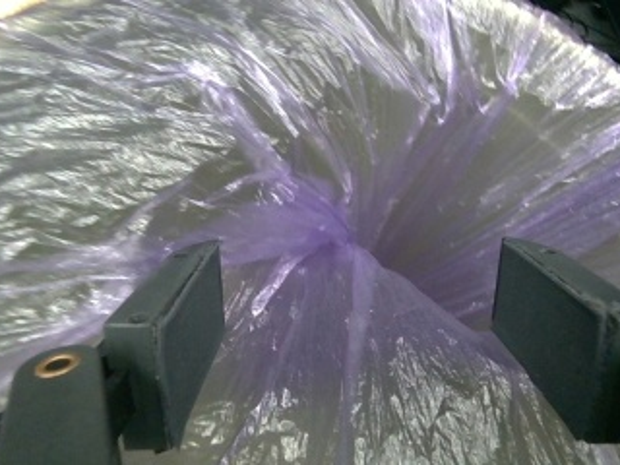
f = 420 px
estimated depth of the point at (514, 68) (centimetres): 15
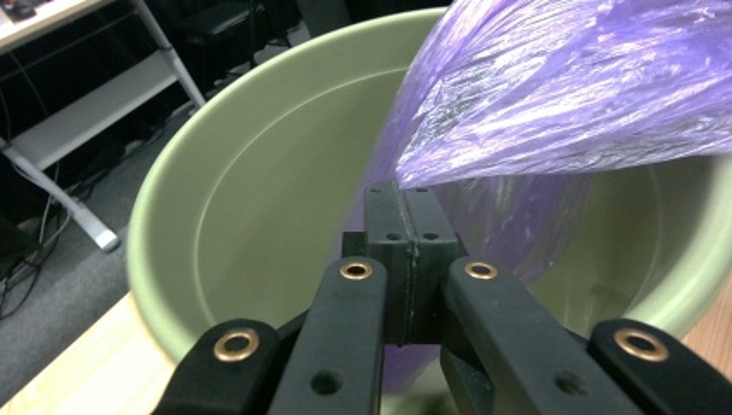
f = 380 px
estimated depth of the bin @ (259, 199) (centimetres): 22
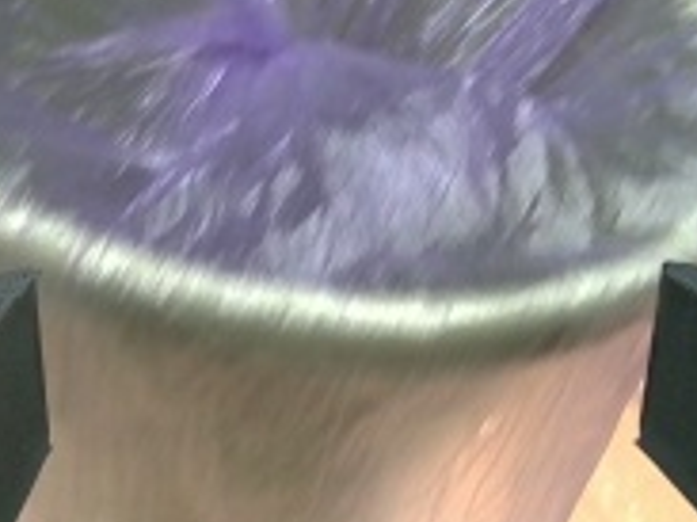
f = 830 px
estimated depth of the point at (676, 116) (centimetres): 19
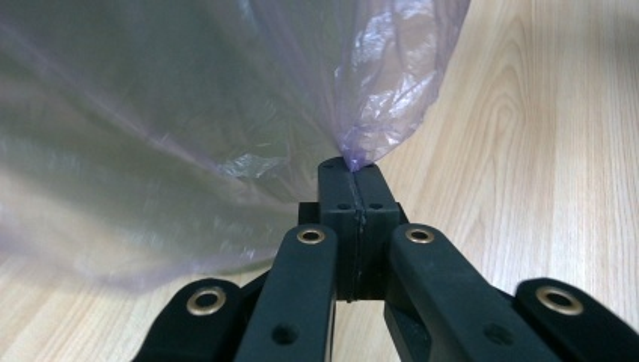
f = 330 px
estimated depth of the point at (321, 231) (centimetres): 8
